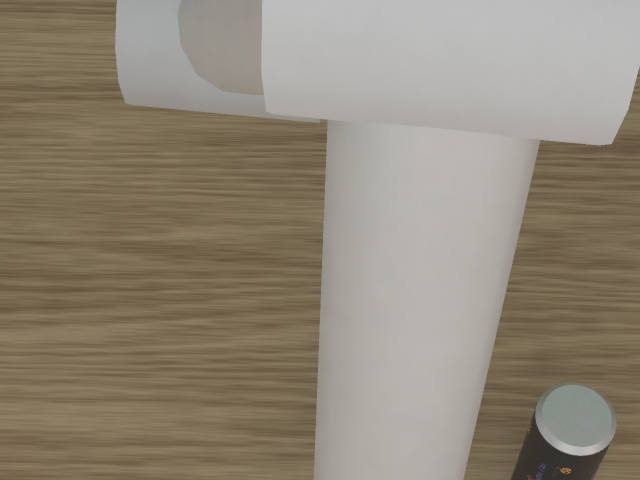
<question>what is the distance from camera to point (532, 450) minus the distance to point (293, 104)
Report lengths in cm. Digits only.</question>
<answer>44.3</answer>
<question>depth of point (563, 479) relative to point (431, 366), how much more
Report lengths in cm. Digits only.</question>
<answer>33.9</answer>
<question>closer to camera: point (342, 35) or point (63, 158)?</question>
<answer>point (342, 35)</answer>
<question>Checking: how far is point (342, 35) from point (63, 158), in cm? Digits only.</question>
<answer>77.8</answer>
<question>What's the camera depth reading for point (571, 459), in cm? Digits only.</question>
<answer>75.5</answer>
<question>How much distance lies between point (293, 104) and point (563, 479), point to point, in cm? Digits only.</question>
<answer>51.3</answer>
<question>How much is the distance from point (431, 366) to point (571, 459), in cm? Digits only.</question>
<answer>34.9</answer>
